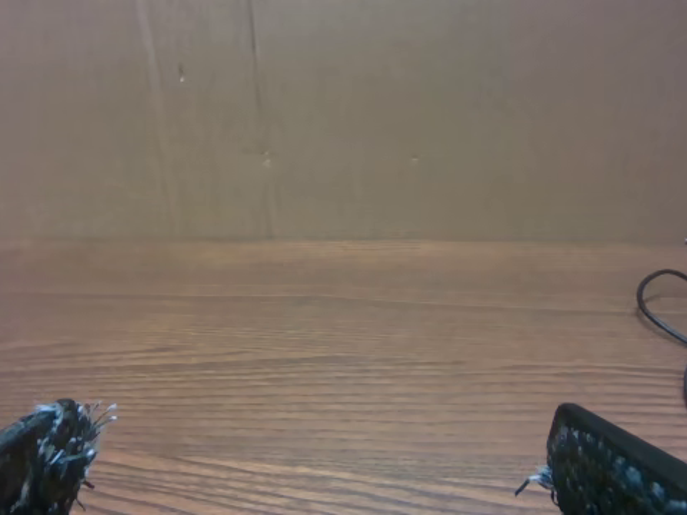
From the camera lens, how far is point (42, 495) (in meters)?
0.078

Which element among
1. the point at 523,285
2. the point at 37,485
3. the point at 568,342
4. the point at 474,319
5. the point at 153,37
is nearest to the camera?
the point at 37,485

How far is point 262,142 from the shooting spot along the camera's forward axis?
1.973ft

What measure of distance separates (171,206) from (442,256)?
383 mm

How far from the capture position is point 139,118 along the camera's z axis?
60.4cm

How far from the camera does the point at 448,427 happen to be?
336mm

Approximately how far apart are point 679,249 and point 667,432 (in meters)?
0.342

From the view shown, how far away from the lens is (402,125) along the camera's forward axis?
57.2cm

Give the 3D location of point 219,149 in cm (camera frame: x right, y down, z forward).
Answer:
(-16.5, -14.4, 61.1)

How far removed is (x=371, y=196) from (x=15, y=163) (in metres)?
0.520

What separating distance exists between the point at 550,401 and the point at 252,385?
0.233m

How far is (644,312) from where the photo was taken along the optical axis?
1.498 feet

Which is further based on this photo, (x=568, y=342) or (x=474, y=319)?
(x=474, y=319)

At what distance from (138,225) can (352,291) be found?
36.1 centimetres

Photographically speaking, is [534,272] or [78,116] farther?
[78,116]

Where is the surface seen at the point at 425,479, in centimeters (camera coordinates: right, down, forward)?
(5.2, 14.1, 29.6)

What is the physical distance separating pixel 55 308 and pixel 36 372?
0.394 ft

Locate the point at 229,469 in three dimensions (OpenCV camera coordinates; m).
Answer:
(-0.076, 0.142, 0.306)

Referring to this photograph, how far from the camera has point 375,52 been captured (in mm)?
540

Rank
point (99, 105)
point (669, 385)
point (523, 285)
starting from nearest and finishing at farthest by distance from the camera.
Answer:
point (669, 385), point (523, 285), point (99, 105)

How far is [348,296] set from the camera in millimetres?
505

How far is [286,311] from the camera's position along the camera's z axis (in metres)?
0.485
